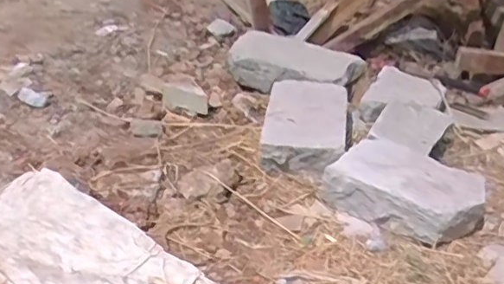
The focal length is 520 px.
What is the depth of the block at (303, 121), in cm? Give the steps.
Edges: (301, 80), (301, 171)
Real span ≈ 22.6 cm
Span in pixels = 171 - 80 = 91 px
Distance = focal length * real span / span in pixels = 520 * 22.6 / 91 = 129.1 cm
